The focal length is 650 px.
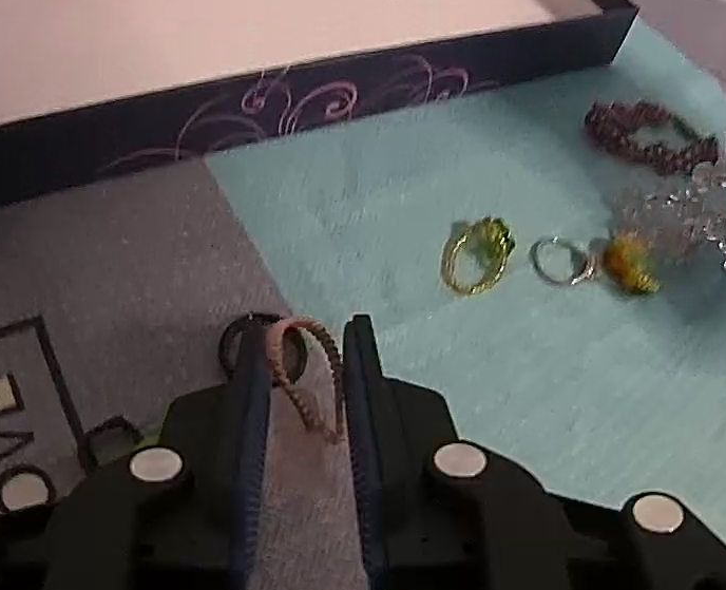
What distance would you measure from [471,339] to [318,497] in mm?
62

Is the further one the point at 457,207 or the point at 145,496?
the point at 457,207

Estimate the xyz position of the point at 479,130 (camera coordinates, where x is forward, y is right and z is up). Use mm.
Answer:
(228, 43, 59)

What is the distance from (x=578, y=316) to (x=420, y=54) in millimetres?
99

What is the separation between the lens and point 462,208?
206 mm

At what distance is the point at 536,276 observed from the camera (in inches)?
7.77

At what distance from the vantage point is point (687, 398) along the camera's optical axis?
0.184 metres

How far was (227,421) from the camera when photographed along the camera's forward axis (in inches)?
3.78

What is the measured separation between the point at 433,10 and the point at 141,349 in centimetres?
19.7

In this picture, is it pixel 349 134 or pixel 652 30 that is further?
pixel 652 30

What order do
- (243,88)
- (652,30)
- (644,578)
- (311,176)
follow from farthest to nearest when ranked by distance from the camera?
(652,30)
(311,176)
(243,88)
(644,578)

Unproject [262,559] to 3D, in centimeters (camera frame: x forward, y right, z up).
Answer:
(13.7, -2.1, -6.1)

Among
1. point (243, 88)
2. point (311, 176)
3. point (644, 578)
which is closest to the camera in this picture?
point (644, 578)

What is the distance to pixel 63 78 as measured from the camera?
0.197 meters

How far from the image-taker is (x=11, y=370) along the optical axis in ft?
0.476

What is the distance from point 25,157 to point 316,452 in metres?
0.110

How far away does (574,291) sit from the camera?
0.197m

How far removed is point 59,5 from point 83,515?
217 millimetres

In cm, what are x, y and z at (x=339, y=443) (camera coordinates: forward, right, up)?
(15.7, -0.5, -3.7)

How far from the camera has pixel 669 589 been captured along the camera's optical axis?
0.209 feet

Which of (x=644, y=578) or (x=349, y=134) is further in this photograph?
(x=349, y=134)

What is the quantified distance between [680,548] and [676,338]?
0.142 metres

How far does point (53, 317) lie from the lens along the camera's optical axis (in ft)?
0.511
